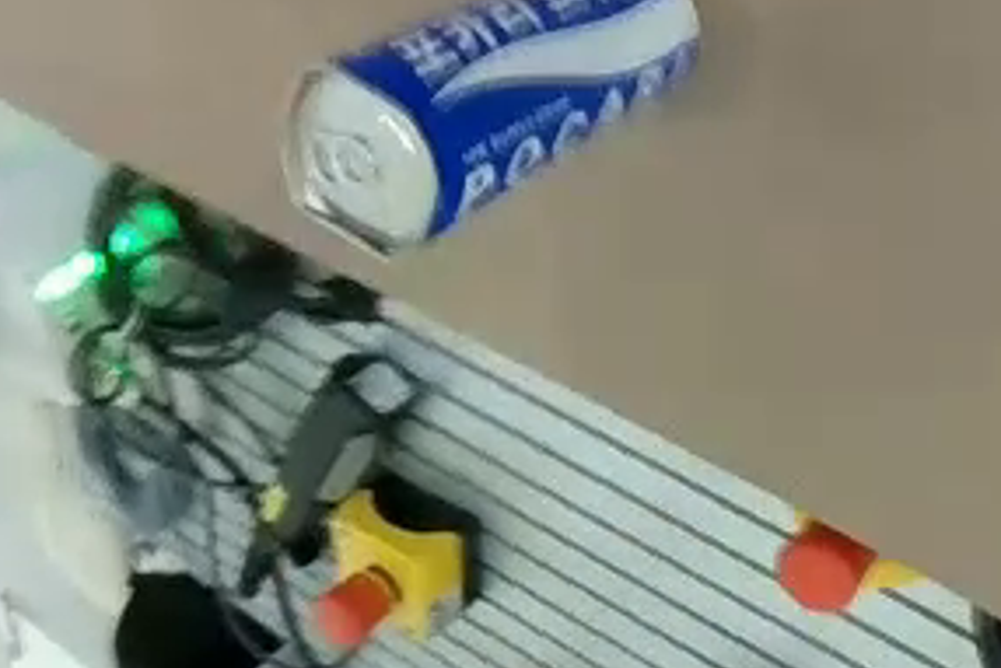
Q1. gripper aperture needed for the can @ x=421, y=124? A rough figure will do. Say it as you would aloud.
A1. Forty-seven millimetres

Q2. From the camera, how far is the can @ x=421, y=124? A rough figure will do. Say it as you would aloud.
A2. Two hundred eighty-two millimetres

